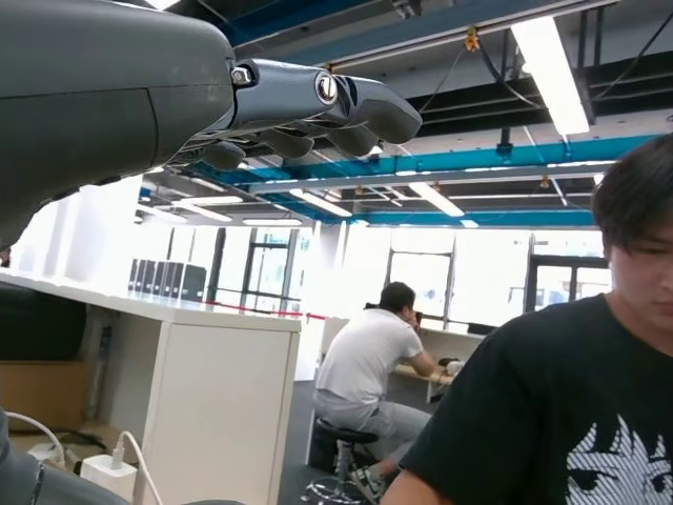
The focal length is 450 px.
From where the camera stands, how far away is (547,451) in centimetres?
58.7

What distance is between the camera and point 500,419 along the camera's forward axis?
0.583 meters

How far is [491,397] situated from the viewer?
595mm

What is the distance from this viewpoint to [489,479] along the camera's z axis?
566 millimetres

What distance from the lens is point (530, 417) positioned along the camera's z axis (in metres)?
0.590

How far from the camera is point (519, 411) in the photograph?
0.588m

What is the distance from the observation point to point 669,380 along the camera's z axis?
593 mm

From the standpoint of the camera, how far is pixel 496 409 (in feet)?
1.928
